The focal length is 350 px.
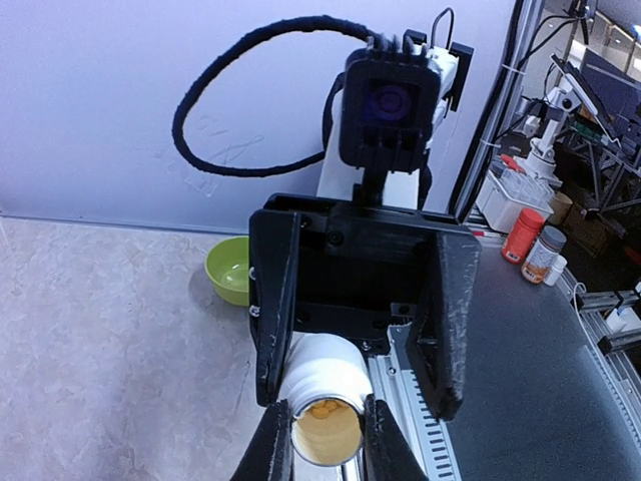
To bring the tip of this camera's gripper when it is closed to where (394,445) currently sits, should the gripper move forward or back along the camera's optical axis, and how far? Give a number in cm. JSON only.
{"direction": "back", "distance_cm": 2.6}

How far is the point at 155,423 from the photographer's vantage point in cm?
31.2

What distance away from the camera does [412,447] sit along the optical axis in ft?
1.105

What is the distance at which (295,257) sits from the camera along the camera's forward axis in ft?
0.430

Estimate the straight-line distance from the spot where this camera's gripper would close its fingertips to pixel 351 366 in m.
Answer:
0.017

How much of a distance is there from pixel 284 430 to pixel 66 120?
0.669 meters

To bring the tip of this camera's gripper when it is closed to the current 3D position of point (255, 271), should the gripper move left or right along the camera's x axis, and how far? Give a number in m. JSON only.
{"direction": "left", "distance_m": 0.025}

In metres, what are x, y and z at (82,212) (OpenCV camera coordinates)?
(-0.492, -0.058, 0.614)

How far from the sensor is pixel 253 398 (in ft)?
1.192

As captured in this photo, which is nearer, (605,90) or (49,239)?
(49,239)

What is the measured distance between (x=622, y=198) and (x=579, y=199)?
51.2cm

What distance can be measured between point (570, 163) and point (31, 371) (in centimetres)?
414.8

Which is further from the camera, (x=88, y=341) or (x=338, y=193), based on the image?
(x=88, y=341)

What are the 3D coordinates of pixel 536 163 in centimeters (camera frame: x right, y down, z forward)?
(73.5, -26.5, 104.1)

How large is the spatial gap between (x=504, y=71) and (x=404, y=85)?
54.0 centimetres

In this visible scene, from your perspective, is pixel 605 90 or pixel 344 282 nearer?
pixel 344 282

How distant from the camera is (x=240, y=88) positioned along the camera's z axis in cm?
51.8

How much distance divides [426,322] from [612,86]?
13.044 feet

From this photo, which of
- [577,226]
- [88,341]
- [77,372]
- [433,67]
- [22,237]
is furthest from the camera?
[577,226]

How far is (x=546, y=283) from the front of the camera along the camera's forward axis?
613 mm

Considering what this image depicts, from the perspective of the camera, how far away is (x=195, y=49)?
46.9 centimetres

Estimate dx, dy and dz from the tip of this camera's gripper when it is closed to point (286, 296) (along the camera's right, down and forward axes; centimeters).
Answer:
(-1.3, -3.2, 2.3)

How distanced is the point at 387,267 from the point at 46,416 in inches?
15.58

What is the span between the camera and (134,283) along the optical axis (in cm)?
46.0

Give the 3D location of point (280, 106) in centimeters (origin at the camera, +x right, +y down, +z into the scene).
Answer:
(-6.6, -21.8, 54.4)

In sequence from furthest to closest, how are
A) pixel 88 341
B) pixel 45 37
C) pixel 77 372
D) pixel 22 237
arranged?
pixel 22 237, pixel 45 37, pixel 88 341, pixel 77 372

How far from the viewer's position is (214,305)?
18.07 inches
